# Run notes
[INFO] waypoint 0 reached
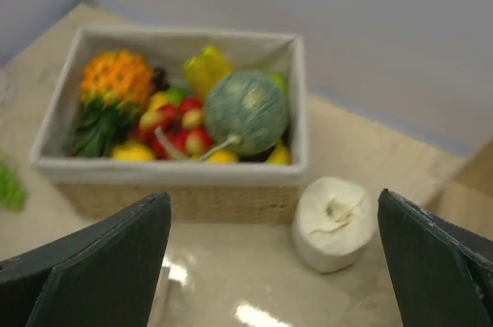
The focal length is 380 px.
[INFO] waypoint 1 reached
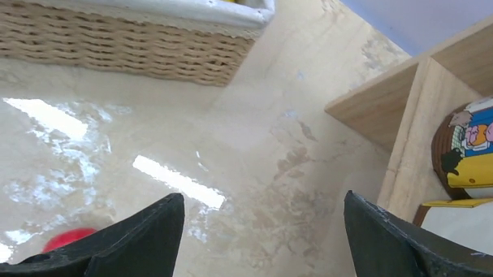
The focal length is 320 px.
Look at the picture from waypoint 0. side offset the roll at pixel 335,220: right by 81 mm
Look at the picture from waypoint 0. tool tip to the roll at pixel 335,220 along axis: 181 mm
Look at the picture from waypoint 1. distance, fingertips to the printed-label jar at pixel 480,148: 219 mm
